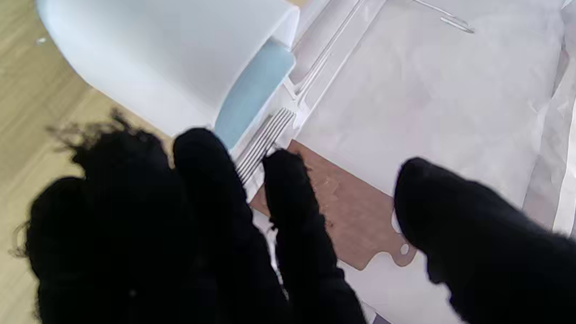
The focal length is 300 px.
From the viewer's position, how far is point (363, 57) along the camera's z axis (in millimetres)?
704

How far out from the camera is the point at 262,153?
0.572 meters

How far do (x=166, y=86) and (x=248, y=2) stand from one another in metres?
0.057

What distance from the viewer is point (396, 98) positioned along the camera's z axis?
677 millimetres

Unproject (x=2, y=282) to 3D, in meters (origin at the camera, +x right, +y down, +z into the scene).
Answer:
(-0.237, 0.100, 0.227)

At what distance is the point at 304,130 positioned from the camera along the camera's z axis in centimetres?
62.4

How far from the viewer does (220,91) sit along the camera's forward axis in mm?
135

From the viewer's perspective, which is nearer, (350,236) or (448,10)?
(350,236)

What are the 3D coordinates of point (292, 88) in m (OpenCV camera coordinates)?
(0.009, -0.153, 0.629)

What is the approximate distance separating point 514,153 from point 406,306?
0.415 m

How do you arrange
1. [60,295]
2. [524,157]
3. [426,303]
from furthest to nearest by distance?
[524,157] → [426,303] → [60,295]

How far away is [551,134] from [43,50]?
90.6 centimetres

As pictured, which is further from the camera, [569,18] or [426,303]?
[569,18]

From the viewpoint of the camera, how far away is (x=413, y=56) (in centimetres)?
72.5

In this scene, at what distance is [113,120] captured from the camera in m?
0.256

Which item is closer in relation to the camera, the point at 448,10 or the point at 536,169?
the point at 536,169

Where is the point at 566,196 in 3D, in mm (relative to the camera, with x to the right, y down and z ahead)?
(590, 73, 640)

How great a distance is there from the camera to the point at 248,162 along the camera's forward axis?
22.36 inches

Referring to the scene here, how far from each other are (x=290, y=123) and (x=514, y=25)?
2.260 ft

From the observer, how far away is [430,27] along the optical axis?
0.769 metres

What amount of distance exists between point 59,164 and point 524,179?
0.803 metres

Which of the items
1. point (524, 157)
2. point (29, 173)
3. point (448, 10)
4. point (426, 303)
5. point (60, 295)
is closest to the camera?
point (60, 295)

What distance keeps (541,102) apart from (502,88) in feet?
0.321
